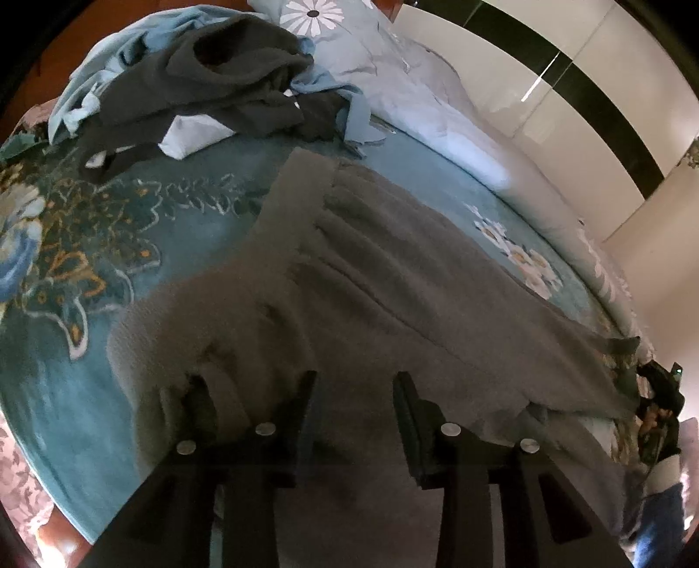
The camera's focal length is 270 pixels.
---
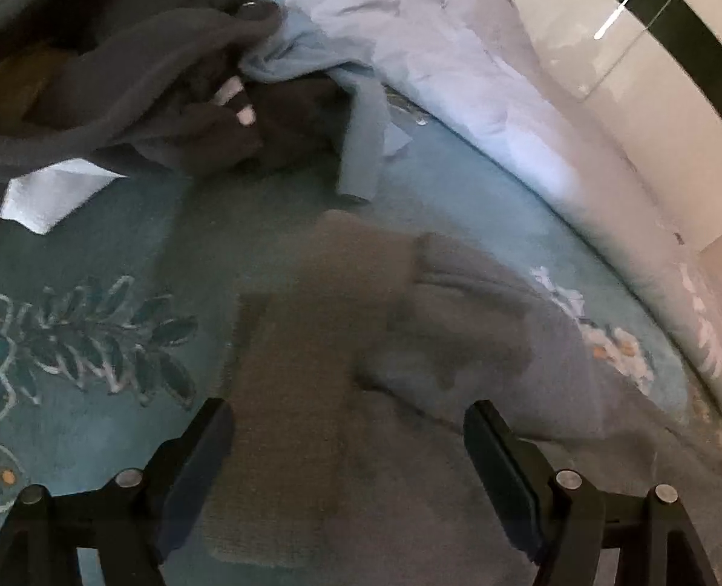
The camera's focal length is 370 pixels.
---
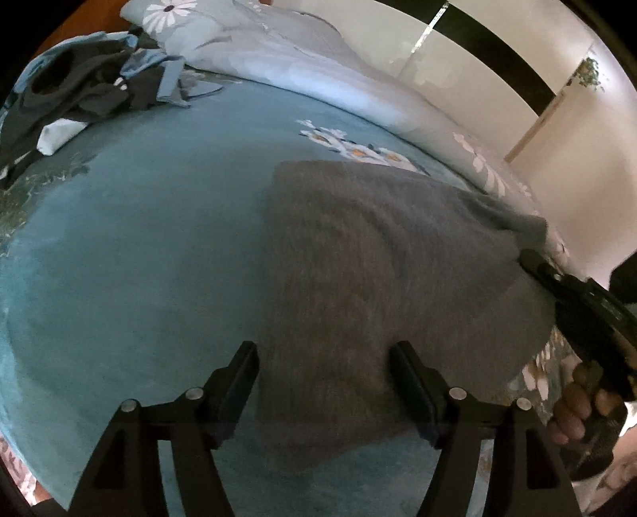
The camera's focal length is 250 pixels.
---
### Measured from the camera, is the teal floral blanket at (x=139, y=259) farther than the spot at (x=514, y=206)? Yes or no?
no

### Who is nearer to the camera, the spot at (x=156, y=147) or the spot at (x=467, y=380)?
spot at (x=467, y=380)

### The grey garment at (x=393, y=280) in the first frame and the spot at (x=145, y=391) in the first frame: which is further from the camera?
grey garment at (x=393, y=280) in the first frame

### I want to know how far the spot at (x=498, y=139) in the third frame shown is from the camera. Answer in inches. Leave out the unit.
49.8

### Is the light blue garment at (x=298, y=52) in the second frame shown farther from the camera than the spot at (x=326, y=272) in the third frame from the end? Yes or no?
yes

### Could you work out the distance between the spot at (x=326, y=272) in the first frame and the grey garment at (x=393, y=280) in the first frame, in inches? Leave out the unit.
1.6

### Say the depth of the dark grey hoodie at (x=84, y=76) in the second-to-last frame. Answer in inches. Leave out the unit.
3.2

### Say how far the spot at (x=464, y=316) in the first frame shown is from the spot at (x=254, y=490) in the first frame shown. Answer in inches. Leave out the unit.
6.4

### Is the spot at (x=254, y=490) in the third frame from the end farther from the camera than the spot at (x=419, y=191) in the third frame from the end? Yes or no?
no

